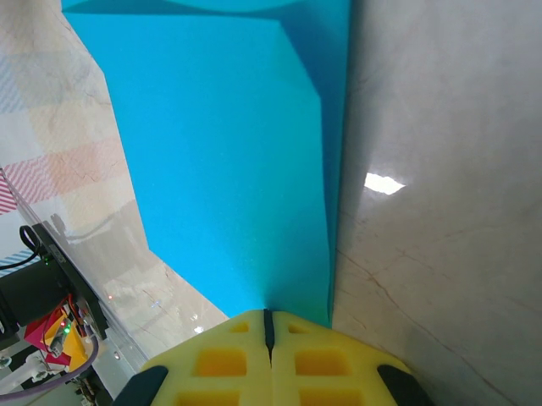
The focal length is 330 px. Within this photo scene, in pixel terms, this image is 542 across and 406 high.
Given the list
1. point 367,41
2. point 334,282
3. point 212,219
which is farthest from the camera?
point 212,219

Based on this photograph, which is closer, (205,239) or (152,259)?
(205,239)

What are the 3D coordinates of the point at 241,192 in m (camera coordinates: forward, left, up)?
(0.077, 0.006, 0.003)

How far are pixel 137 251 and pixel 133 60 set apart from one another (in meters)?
0.11

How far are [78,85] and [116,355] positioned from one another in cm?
35.7

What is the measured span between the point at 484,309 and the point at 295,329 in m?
0.04

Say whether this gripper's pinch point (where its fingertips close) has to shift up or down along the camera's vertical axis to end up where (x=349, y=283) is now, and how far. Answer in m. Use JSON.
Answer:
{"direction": "up", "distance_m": 0.019}

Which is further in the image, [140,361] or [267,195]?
[140,361]

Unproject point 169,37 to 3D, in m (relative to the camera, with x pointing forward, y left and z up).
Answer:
(0.072, 0.021, 0.036)

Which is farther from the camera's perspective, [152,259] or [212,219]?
[152,259]

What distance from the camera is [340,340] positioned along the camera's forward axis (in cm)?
7.2

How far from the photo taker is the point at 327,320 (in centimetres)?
7.6

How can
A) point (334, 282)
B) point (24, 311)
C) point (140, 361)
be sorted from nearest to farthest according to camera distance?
point (334, 282) → point (140, 361) → point (24, 311)

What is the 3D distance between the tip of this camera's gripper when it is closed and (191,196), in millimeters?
44

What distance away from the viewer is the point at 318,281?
71 millimetres

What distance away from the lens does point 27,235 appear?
1.514 ft

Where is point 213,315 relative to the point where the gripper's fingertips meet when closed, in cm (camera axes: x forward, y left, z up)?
(3.4, 2.2, -0.8)

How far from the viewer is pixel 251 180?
0.238 feet

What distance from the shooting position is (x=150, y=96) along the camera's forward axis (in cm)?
8.9

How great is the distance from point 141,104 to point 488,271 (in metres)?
0.09

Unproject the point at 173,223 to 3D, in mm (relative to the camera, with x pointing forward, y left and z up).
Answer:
(114, 32, -7)

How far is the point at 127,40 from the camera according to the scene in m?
0.09

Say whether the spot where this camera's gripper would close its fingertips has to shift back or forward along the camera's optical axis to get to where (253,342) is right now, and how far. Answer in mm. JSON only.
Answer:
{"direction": "back", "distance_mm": 21}

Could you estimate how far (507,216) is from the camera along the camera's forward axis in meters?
0.04

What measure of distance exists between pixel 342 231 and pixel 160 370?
0.04m

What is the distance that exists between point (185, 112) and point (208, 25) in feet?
0.07

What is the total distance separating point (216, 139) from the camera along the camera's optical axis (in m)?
0.08
